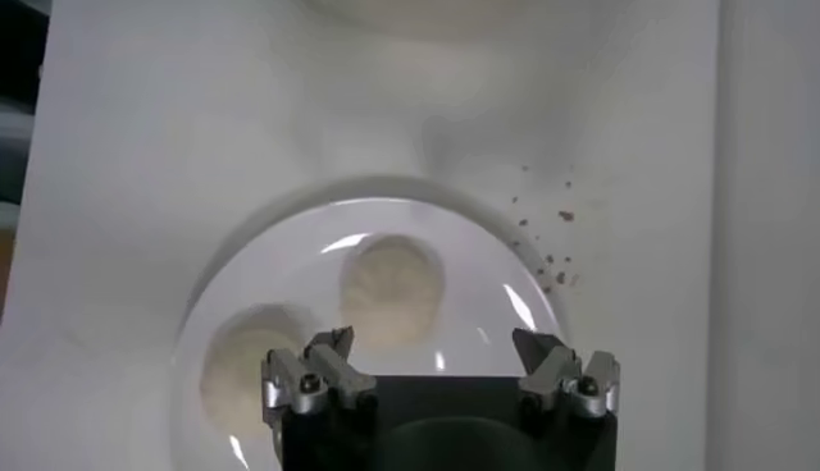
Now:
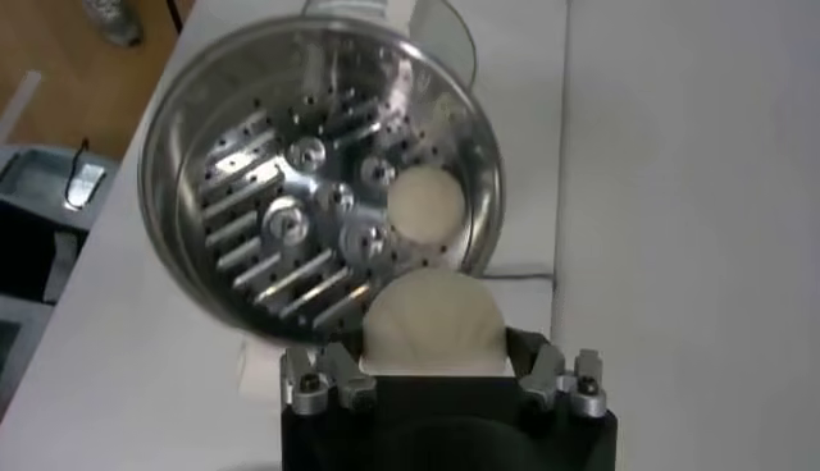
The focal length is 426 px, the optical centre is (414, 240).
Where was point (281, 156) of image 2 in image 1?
out of view
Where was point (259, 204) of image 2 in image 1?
out of view
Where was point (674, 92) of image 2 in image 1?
out of view
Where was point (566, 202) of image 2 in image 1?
out of view
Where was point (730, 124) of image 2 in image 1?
out of view
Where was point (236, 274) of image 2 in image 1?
out of view
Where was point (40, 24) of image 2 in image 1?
out of view
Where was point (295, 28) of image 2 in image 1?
out of view
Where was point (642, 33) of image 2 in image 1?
out of view
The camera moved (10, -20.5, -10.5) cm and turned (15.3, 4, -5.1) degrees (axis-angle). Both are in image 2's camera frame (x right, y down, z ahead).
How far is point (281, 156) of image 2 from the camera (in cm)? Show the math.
Same point in image 1: out of view, so can't triangulate
Depth by eye ~ 41.3 cm
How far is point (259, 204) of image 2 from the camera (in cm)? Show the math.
Same point in image 1: out of view, so can't triangulate
Depth by eye ~ 39.6 cm
